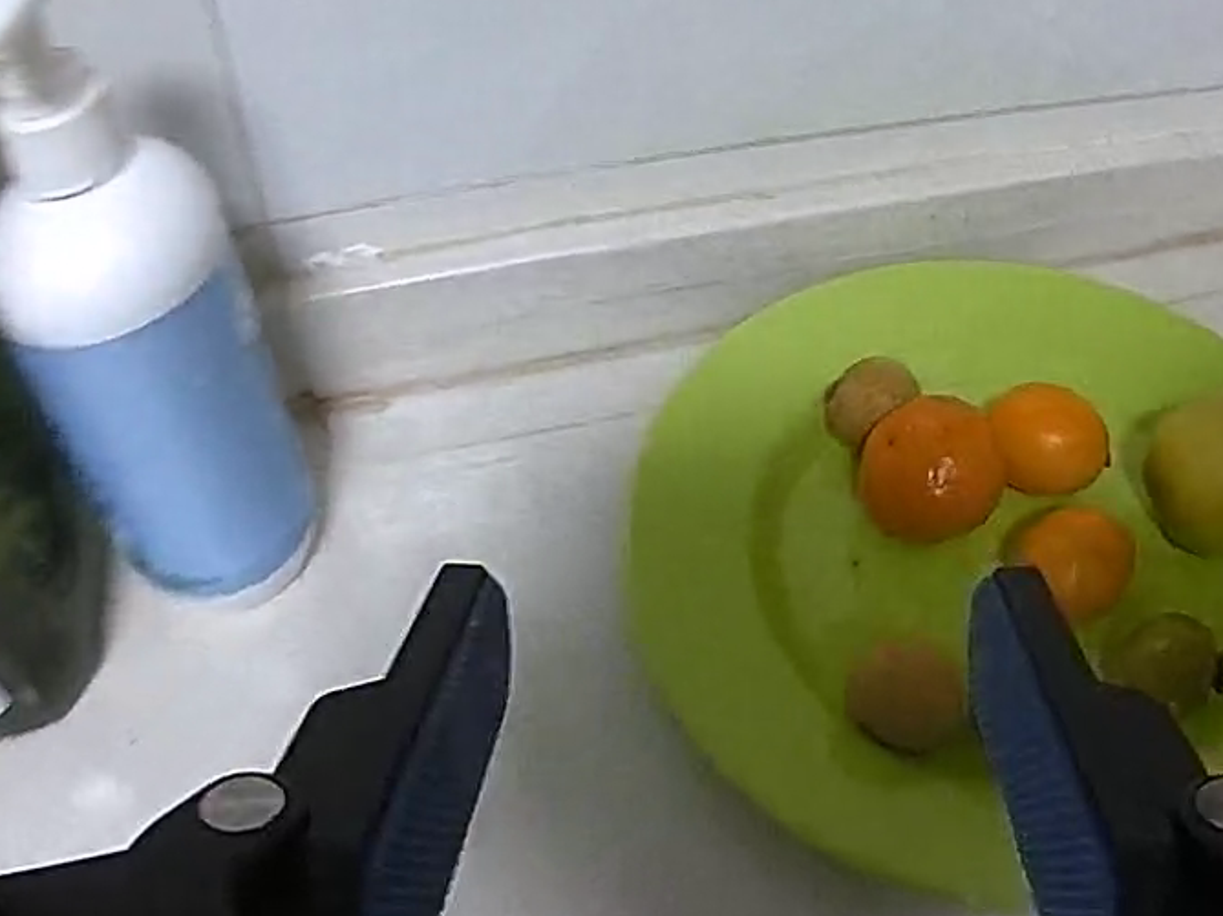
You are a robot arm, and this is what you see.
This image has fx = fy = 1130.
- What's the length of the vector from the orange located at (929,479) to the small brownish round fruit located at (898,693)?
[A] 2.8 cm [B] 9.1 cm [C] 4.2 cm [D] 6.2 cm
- D
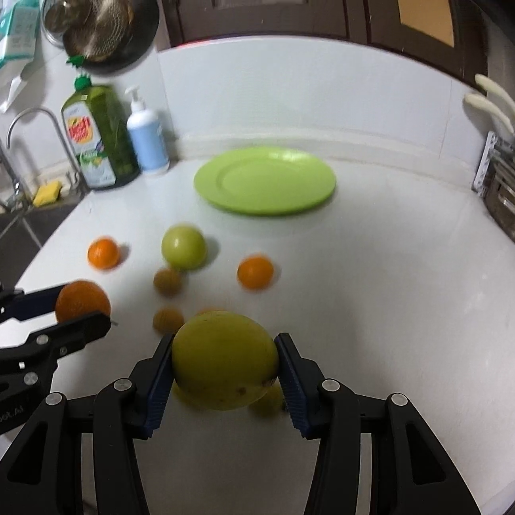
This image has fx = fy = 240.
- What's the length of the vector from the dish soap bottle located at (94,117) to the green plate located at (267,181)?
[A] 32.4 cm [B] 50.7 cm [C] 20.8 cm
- A
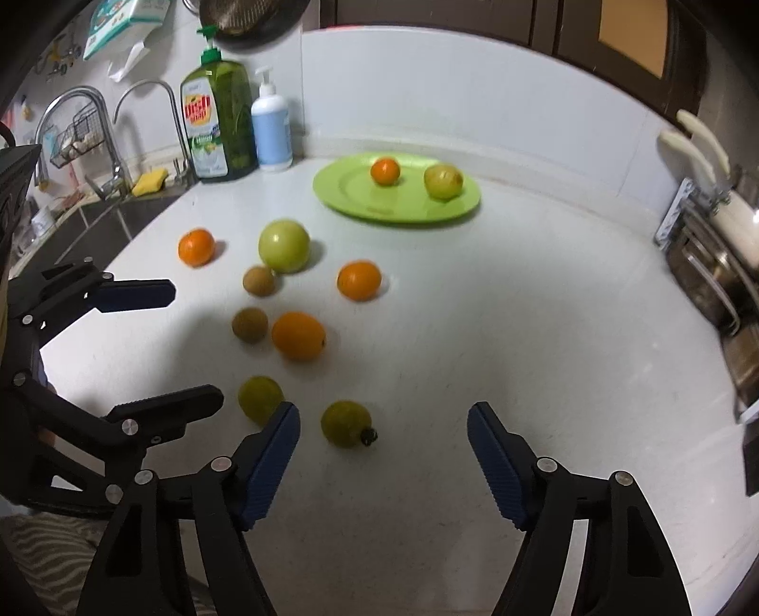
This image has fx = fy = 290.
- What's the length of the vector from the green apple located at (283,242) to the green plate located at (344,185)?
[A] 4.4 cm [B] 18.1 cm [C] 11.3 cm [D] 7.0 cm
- B
